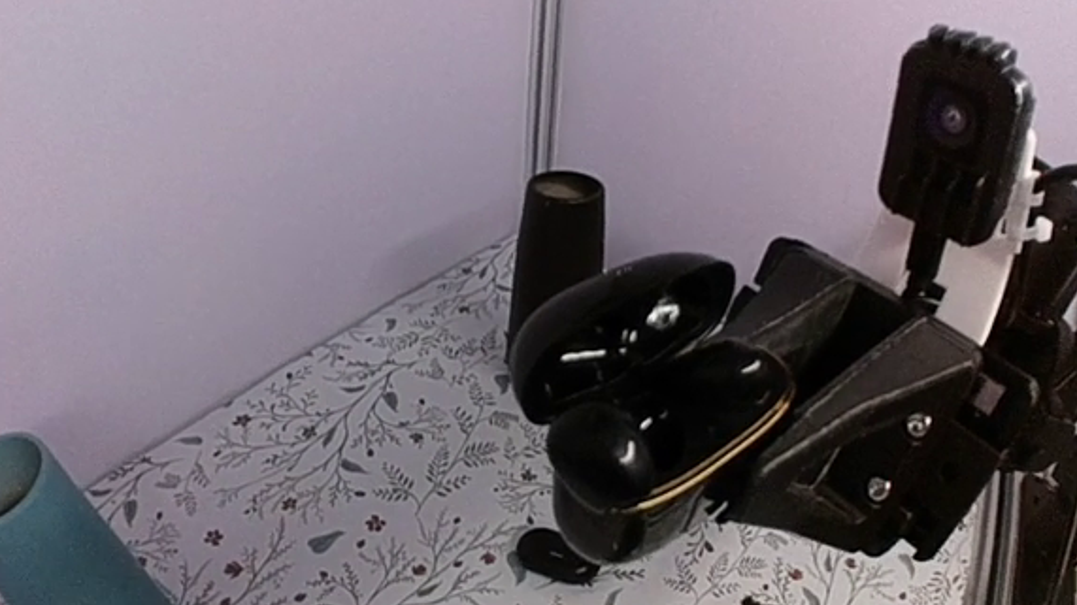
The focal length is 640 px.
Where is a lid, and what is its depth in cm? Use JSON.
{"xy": [627, 319], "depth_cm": 11.7}
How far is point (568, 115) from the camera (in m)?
0.874
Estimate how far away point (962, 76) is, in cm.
12.9
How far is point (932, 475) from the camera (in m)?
0.158
